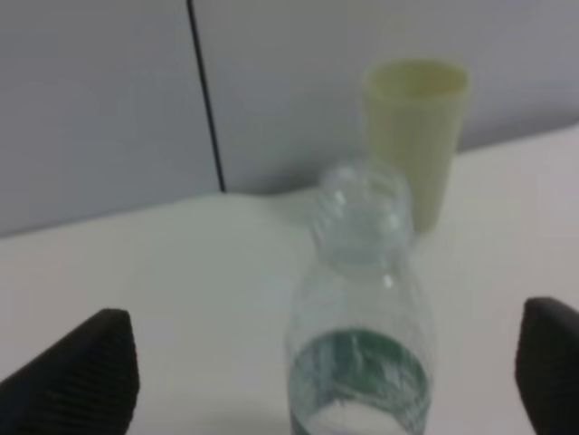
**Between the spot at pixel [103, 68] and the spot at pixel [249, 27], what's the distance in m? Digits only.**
0.110

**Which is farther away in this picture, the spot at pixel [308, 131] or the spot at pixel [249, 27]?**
spot at pixel [308, 131]

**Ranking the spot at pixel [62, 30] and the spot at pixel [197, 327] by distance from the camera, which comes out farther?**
spot at pixel [62, 30]

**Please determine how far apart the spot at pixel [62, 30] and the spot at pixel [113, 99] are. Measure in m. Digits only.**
0.059

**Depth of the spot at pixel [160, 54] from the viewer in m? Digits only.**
0.404

